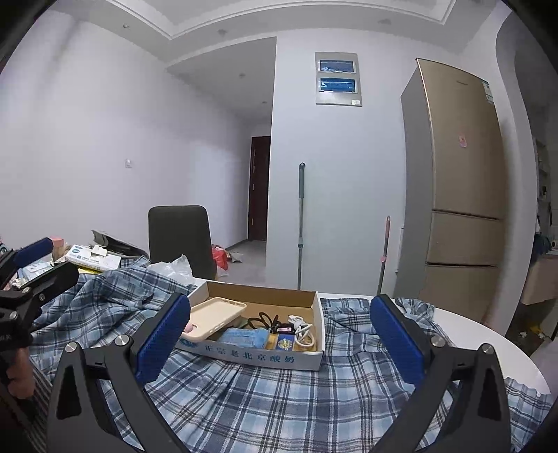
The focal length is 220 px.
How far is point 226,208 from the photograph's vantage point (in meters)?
3.49

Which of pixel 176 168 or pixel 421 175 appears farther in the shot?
pixel 176 168

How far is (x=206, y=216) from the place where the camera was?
1.17 metres

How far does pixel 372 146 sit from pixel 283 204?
743 millimetres

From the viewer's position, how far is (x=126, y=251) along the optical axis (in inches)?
22.08

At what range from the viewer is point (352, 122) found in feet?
4.16

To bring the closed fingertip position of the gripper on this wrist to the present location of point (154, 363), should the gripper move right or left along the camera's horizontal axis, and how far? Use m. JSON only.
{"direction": "left", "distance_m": 0.052}

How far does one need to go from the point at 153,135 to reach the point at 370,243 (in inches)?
86.42

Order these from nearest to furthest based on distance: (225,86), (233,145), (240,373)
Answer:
(240,373) < (225,86) < (233,145)

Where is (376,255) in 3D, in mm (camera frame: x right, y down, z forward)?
(671, 155, 1352)

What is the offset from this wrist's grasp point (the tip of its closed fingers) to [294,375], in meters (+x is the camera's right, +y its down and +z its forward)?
(0.021, 0.157, 0.115)

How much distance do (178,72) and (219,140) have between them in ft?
4.47

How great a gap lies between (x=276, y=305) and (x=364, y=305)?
0.20 m

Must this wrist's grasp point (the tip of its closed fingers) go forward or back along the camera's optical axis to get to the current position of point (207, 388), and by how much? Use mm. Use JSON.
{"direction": "forward", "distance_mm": 75}

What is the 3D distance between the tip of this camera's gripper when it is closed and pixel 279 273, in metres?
1.45

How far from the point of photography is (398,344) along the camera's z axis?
0.07m

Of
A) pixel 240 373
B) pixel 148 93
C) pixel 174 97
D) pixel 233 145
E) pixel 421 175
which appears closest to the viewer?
pixel 240 373

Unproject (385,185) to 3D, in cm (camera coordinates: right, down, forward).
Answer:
(71.3, -31.2, 127.5)

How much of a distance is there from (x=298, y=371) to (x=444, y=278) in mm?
965

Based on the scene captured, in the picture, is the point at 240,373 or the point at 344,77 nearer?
the point at 240,373

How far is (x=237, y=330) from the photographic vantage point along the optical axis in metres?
0.29

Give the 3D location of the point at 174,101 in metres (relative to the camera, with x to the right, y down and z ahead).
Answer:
(-1.180, -1.502, 1.907)

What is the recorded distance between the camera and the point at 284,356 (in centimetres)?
24.8

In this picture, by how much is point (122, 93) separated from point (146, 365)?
216.5cm

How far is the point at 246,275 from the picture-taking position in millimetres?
2646

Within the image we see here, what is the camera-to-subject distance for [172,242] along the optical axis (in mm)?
1082
